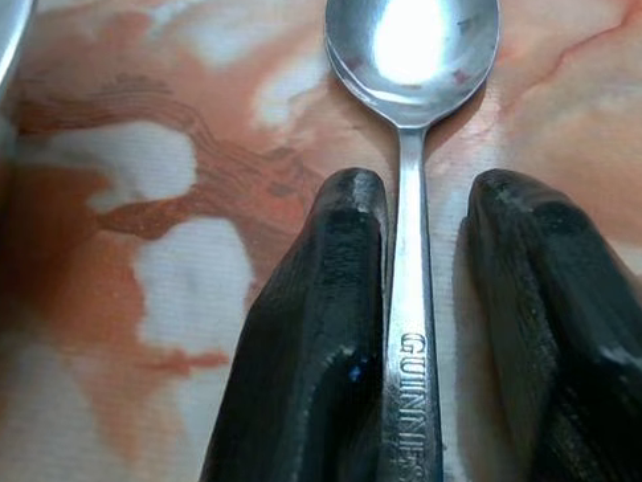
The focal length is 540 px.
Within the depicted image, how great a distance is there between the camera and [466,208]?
0.104 metres

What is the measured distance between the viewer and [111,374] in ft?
0.307

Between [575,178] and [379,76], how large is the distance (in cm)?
5.0

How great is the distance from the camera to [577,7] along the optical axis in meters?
0.134

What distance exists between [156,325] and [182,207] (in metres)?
0.026

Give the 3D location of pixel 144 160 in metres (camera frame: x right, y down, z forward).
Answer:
(-0.038, -0.017, 0.117)

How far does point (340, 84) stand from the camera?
121 mm

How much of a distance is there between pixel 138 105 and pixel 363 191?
0.225ft

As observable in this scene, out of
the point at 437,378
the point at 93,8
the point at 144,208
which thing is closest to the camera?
the point at 437,378

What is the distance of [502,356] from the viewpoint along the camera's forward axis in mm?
74

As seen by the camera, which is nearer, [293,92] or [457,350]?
[457,350]

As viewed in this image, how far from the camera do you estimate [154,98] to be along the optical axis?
5.02 inches

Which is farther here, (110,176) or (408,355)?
(110,176)

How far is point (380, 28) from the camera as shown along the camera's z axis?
119mm

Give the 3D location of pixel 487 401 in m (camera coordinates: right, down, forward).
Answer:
(0.027, 0.026, 0.089)

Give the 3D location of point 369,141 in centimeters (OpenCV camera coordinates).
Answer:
(1.1, -2.2, 11.8)

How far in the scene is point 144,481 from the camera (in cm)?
8.5

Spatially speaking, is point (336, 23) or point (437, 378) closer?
point (437, 378)

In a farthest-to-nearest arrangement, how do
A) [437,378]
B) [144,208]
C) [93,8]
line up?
1. [93,8]
2. [144,208]
3. [437,378]

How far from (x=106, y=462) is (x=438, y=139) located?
0.086m

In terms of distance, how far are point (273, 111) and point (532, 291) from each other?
0.075 meters

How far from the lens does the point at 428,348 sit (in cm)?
8.2
